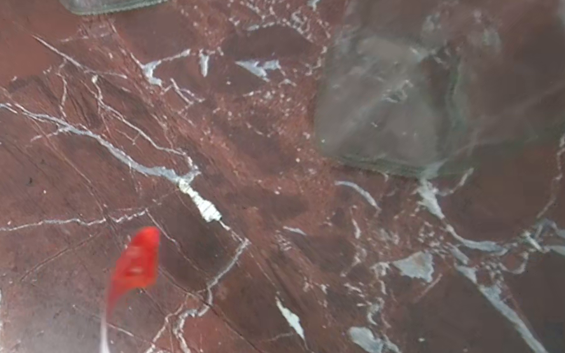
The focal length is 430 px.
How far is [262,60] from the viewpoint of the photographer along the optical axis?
0.608 ft

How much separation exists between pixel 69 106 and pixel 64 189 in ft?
0.11

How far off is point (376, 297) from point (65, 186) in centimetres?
12.6

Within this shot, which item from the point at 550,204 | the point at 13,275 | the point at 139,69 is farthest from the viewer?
the point at 550,204

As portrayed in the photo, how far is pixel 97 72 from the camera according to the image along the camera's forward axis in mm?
170

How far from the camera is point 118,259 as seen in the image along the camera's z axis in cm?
15.7

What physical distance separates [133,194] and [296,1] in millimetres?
99

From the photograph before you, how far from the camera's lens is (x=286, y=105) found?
18.4 cm

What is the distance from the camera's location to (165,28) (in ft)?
0.59

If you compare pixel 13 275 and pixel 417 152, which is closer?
pixel 13 275

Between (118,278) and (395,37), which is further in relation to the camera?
(395,37)

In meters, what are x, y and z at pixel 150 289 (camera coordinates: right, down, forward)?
(-0.051, 0.040, 0.157)

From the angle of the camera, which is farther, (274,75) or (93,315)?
(274,75)

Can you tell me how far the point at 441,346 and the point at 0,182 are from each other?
0.590 ft

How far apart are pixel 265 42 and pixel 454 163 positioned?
3.33 inches

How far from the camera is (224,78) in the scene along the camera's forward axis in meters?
0.18

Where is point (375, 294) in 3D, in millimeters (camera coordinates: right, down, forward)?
(32, 42, 176)

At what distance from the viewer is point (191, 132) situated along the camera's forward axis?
0.17 m

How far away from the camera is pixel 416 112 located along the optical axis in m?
0.19

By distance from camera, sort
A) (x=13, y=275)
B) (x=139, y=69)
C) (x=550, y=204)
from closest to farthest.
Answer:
(x=13, y=275), (x=139, y=69), (x=550, y=204)

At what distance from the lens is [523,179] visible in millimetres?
197

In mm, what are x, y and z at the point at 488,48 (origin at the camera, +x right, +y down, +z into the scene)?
(73, -44, 205)

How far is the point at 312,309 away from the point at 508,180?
0.09 meters
